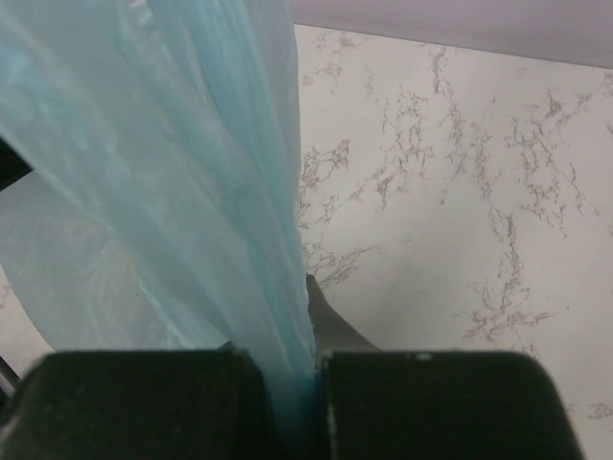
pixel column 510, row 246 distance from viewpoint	391 millimetres.
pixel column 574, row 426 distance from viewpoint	305 millimetres.
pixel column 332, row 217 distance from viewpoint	464 millimetres.
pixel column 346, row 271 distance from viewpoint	424 millimetres.
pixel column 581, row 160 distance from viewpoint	419 millimetres.
